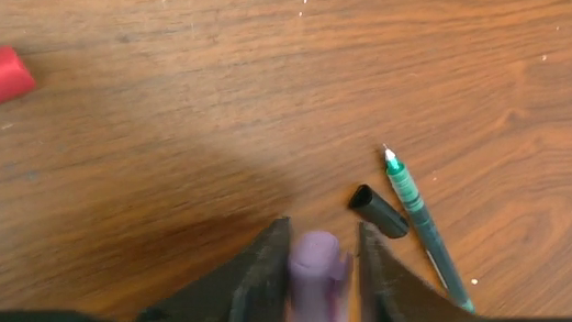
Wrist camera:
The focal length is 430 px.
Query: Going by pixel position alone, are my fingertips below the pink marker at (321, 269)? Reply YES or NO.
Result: NO.
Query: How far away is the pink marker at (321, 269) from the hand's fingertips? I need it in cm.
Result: The fingertips are 2.6 cm from the pink marker at (321, 269).
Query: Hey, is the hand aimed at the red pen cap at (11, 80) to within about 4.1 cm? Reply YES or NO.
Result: NO
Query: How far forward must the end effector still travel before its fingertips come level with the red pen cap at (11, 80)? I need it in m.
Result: I'd say 0.009 m.
